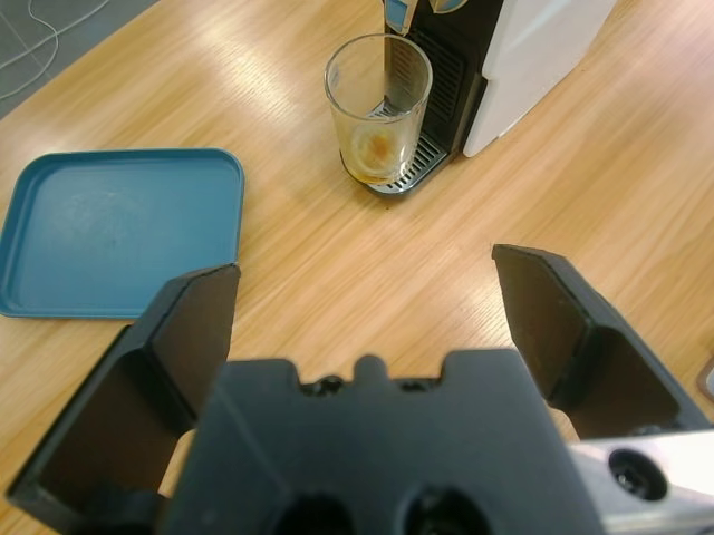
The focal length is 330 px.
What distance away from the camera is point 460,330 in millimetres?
289

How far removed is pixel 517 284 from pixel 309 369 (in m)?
0.217

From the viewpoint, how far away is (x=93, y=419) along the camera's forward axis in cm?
6.2

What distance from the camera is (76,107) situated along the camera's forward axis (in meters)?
0.358

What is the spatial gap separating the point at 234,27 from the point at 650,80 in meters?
0.460

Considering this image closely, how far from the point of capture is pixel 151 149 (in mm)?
329

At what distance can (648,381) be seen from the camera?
6.4 cm

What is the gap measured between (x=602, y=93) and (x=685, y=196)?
133 mm

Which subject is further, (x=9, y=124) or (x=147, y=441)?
(x=9, y=124)

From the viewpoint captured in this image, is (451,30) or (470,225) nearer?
(451,30)

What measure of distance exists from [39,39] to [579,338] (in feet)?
7.531

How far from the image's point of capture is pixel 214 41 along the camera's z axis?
0.372m

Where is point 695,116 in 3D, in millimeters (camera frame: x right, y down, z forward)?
(341, -178, 327)

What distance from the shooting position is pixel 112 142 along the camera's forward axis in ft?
1.137

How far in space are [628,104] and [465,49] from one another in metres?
0.243

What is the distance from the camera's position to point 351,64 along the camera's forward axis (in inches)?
9.66

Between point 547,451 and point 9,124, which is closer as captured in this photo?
point 547,451

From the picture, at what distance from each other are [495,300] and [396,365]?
0.346ft

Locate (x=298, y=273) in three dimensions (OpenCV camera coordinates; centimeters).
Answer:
(-6.1, -1.4, 30.8)

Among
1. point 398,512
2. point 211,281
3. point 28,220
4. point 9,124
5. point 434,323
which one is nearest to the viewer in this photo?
point 398,512

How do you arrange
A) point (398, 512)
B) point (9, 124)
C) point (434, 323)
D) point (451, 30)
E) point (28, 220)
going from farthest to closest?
point (9, 124)
point (28, 220)
point (434, 323)
point (451, 30)
point (398, 512)

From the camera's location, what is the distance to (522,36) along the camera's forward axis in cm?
20.2

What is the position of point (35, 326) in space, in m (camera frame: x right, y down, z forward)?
(-0.309, 0.035, 0.304)
